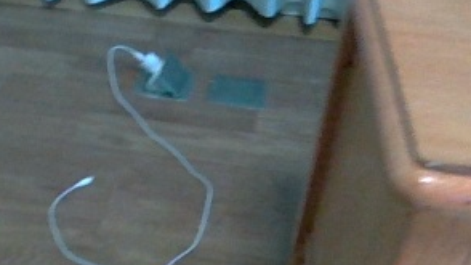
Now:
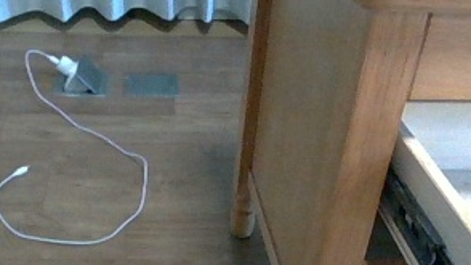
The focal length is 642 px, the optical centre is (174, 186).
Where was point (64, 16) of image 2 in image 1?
[161, 4]
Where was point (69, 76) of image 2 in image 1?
[153, 75]
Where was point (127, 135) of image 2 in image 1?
[200, 152]
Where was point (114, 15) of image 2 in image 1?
[211, 6]
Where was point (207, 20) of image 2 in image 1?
[310, 20]
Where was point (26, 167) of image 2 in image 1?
[91, 178]
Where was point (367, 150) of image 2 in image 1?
out of view
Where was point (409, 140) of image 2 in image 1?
out of view
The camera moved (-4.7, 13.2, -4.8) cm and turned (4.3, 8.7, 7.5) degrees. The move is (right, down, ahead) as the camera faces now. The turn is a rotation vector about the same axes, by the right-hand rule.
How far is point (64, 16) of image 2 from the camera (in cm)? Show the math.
Same point in image 1: (161, 4)
Lens distortion: small
Without the rotation = (161, 4) rotated by (-4.3, -8.7, -7.5) degrees = (43, 62)
Parallax in y = 62 - 16 = 46 px
Pixels from centre = 62 - 186 = -124 px
Depth = (focal length * move down - pixels from centre * move ahead) / parallax = (642 * 13.2 - (-124) * (-4.8)) / 46 = (8474.4 - 595.2) / 46 = 7879.2 / 46 = 171.3 cm
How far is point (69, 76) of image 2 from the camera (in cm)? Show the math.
Same point in image 1: (153, 75)
Lens distortion: small
Without the rotation = (153, 75) rotated by (-4.3, -8.7, -7.5) degrees = (44, 133)
Parallax in y = 133 - 76 = 57 px
Pixels from centre = 133 - 186 = -53 px
Depth = (focal length * move down - pixels from centre * move ahead) / parallax = (642 * 13.2 - (-53) * (-4.8)) / 57 = (8474.4 - 254.4) / 57 = 8220 / 57 = 144.2 cm
